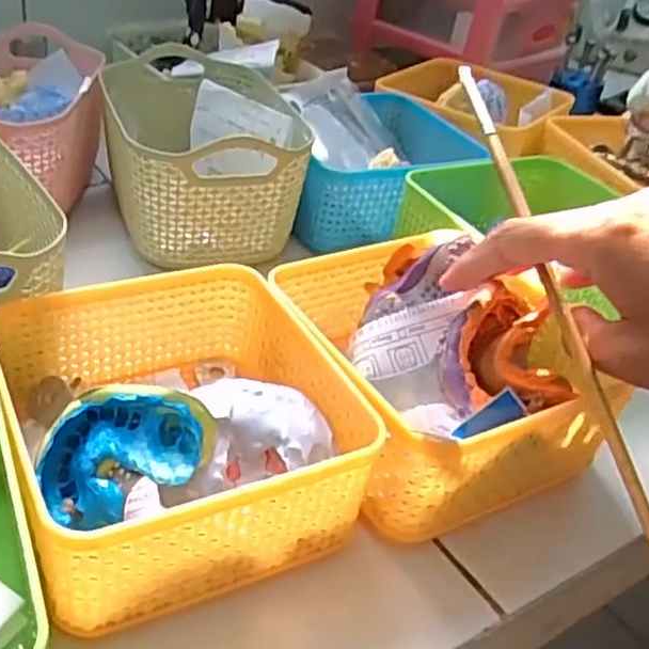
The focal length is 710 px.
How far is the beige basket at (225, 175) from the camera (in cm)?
50.2
